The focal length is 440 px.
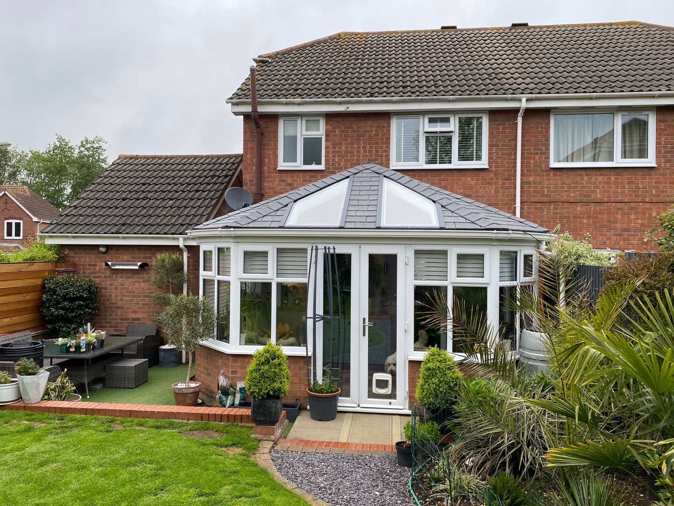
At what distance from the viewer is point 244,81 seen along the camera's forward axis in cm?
1214

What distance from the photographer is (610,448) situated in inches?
122

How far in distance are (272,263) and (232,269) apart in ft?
2.44

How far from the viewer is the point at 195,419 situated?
22.7ft

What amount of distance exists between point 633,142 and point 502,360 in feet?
27.4

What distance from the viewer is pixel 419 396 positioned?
5.94 m

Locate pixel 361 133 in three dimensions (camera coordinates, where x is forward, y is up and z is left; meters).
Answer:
(11.09, 3.01, -0.61)

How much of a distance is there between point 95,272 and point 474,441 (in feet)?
33.6

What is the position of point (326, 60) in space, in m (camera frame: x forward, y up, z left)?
(13.02, 5.68, 0.30)

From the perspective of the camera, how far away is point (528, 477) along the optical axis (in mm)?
4730

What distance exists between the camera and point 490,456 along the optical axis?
15.8ft

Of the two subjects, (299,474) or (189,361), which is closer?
(299,474)

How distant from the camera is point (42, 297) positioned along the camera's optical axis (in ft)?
33.9

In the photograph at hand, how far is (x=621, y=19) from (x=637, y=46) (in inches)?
406

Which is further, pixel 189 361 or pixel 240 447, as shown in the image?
pixel 189 361

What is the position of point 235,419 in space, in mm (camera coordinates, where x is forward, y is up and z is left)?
(6855, -2574, 1573)

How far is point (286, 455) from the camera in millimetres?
5781

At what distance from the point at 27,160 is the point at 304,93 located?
2041 inches

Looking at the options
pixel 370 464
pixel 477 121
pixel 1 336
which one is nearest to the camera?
pixel 370 464

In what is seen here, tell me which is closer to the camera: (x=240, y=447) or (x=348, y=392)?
(x=240, y=447)

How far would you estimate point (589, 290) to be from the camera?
7922 mm

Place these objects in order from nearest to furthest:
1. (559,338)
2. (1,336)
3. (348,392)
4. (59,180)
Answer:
1. (559,338)
2. (348,392)
3. (1,336)
4. (59,180)

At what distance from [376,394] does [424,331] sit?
1.34 m
